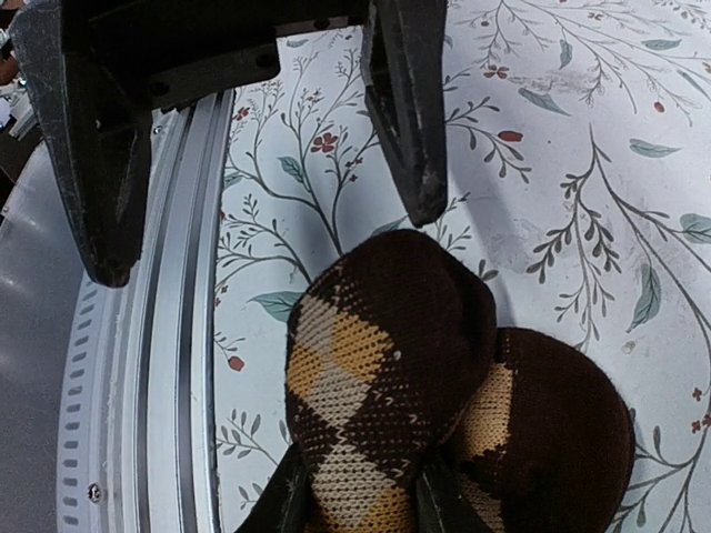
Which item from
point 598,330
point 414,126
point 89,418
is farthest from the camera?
point 89,418

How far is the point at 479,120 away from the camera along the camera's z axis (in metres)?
0.167

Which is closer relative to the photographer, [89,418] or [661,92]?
[661,92]

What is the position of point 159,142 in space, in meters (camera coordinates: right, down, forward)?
(-0.164, -0.100, 0.273)

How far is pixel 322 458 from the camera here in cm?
7.3

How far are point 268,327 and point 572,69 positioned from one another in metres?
0.202

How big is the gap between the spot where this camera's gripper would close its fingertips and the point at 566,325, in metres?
0.077

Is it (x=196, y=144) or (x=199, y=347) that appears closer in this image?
(x=199, y=347)

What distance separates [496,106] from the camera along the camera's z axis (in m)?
0.168

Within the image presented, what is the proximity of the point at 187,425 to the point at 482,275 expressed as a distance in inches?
5.30

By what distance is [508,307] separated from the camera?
12.1 centimetres

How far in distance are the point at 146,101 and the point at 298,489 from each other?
127 millimetres

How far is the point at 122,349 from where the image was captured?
17.4 centimetres

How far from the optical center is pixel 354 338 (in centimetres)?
8.4

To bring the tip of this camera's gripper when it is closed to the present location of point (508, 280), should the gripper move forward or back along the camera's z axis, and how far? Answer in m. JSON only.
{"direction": "forward", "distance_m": 0.033}

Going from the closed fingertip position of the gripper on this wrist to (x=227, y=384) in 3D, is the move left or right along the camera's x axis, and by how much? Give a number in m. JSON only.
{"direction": "left", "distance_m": 0.055}

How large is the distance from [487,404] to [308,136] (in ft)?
0.550

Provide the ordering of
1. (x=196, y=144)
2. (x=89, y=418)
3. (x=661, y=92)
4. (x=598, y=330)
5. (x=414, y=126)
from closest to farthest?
(x=414, y=126)
(x=598, y=330)
(x=661, y=92)
(x=89, y=418)
(x=196, y=144)

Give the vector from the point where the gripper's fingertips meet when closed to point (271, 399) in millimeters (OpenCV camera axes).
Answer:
(-34, -1, 41)

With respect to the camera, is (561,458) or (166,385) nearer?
(561,458)

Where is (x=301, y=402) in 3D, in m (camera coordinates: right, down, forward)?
(-0.013, 0.033, 0.085)

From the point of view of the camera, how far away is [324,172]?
0.184 m

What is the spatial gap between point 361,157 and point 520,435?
14.1 centimetres

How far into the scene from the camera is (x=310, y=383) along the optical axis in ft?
0.281

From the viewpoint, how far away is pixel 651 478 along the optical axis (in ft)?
0.254

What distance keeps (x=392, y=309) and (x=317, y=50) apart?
24.9 cm

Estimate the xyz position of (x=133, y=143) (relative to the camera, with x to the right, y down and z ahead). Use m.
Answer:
(-0.070, -0.038, 0.100)
